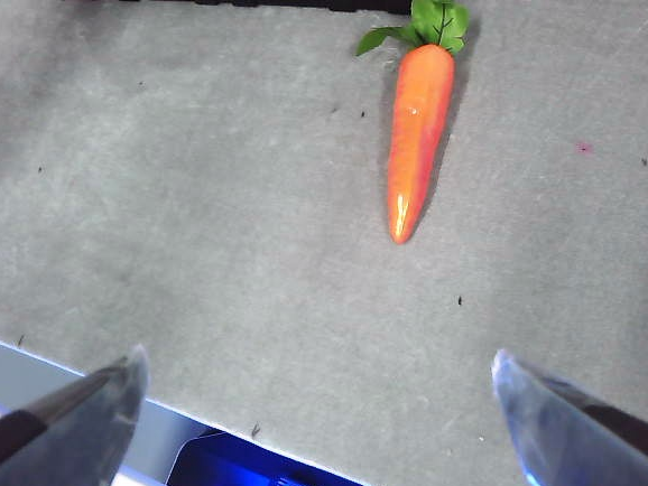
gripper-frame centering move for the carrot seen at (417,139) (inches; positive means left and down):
[-2.5, -1.2]
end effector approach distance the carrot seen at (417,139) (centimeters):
23.3
